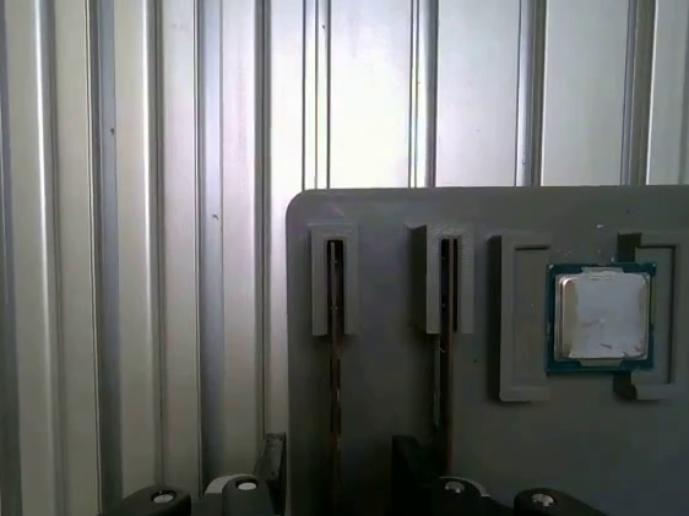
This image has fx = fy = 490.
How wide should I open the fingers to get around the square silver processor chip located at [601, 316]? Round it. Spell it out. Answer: three centimetres
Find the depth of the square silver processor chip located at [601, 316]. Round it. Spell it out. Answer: sixteen centimetres
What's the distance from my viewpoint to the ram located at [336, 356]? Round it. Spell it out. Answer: sixteen centimetres
